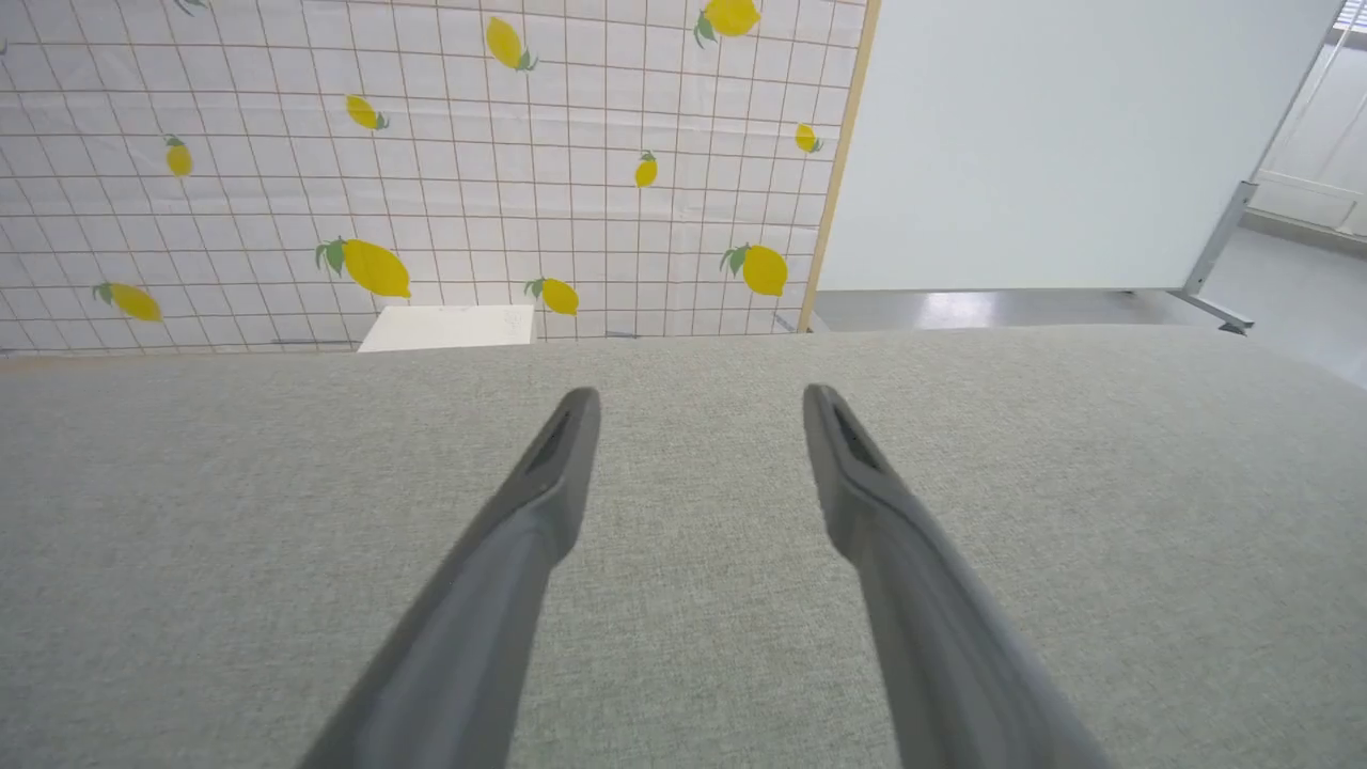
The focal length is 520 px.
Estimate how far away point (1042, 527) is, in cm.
21.7
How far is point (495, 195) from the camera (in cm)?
71.9
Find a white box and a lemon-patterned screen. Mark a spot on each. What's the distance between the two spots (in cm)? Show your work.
White box: at (450, 328), depth ~ 74.4 cm
Lemon-patterned screen: at (426, 159), depth ~ 67.6 cm
Gap across the image ~ 21.6 cm
Depth gap = 74.4 - 67.6 = 6.8 cm
Total distance = sqrt(gap across the image**2 + depth gap**2) = sqrt(21.6**2 + 6.8**2) = 22.6 cm
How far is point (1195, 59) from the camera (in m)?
0.992
